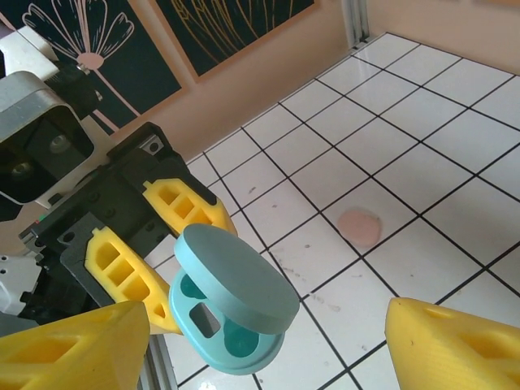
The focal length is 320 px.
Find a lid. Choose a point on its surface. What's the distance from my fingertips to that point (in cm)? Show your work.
Where the fingertips would meet: pixel (266, 316), depth ≈ 9.3 cm
Lid: pixel (236, 278), depth ≈ 12.0 cm
Forward = object depth - fingertip depth = 12.0 - 9.3 = 2.7 cm
Right of the fingertips ≈ -1.1 cm
Down from the fingertips ≈ -0.5 cm
Total distance = √(forward² + right² + down²) = √(2.7² + (-1.1)² + (-0.5)²) = 3.0 cm
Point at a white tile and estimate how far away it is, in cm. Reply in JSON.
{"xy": [421, 176], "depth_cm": 47.6}
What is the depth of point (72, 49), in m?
0.554
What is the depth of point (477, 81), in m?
0.545
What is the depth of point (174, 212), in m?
0.164
